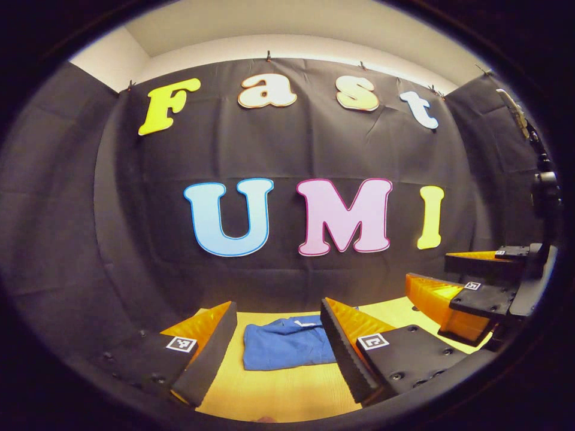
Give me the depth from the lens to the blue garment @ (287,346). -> 44.0 cm
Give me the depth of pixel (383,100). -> 55.5 cm
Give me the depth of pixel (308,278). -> 65.7 cm
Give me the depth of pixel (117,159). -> 55.2 cm
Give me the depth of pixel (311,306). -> 67.8 cm
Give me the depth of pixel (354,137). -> 57.0 cm
